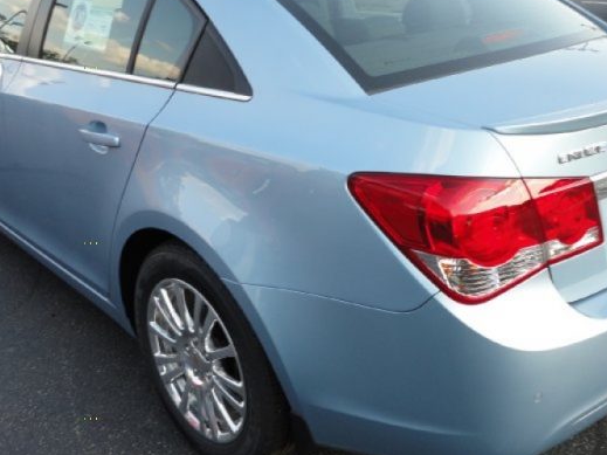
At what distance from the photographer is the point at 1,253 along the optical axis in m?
3.96

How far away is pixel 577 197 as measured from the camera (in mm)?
1664

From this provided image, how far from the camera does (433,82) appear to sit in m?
1.93

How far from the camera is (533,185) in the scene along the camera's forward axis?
5.25 ft

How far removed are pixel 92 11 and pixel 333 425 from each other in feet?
5.88

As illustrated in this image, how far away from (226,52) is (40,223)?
138cm

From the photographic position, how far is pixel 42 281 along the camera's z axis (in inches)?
143

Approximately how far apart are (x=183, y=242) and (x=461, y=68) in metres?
0.97

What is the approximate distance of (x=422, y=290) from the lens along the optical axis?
1623 millimetres

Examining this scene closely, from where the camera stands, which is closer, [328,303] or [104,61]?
[328,303]

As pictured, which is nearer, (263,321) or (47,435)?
(263,321)

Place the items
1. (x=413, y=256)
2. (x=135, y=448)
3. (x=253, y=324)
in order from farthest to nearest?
(x=135, y=448) > (x=253, y=324) > (x=413, y=256)

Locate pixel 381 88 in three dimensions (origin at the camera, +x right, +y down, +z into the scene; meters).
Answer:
(0.21, -0.37, 1.87)

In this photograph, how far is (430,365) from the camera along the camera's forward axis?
167 centimetres

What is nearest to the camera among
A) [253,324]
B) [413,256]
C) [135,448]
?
[413,256]

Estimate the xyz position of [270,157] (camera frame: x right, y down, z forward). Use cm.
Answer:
(-8, -18, 185)

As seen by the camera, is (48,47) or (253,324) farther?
(48,47)

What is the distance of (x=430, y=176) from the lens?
63.1 inches

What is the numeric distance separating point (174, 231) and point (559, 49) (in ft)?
4.39

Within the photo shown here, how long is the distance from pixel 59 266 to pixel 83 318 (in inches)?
16.4

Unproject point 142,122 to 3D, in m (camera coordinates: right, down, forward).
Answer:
(-0.51, -0.33, 2.25)

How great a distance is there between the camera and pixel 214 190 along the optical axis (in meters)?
1.99

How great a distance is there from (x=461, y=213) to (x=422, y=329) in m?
0.28
